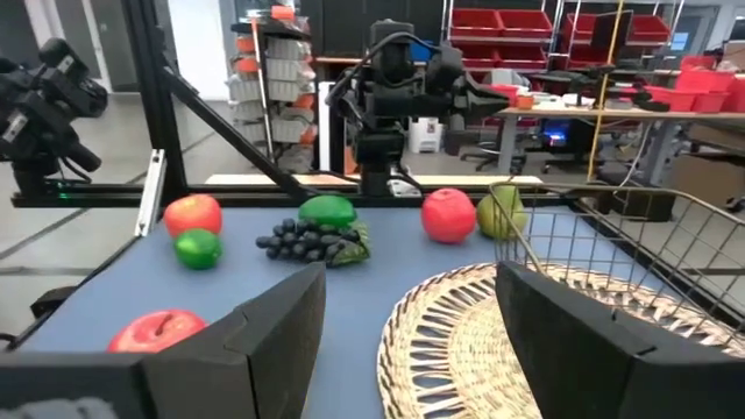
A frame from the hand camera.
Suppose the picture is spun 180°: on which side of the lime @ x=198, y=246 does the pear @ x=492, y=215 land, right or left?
Left.
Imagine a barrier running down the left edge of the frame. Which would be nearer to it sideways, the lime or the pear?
The lime.
